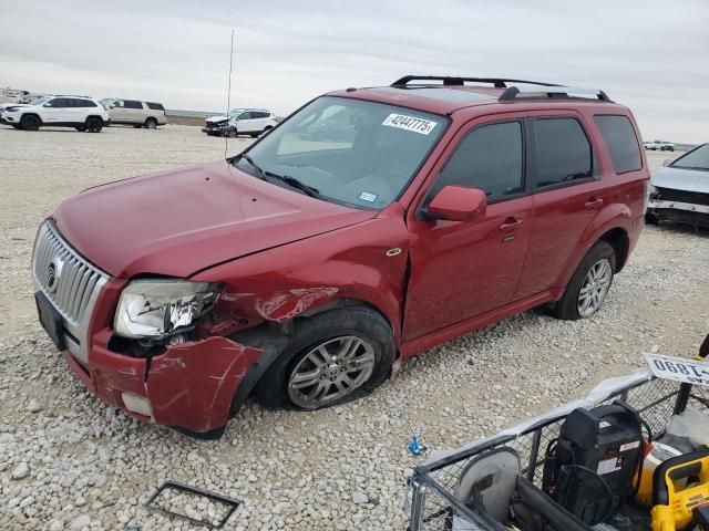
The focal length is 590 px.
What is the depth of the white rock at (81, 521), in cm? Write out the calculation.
Edges: (70, 527), (90, 517)
Physical size ≈ 10.1 cm
Size in the image = √((90 - 70)² + (527 - 517)²) = 22 px
Distance from the camera = focal length · physical size / size in the image = 590 · 10.1 / 22 = 270.9 cm
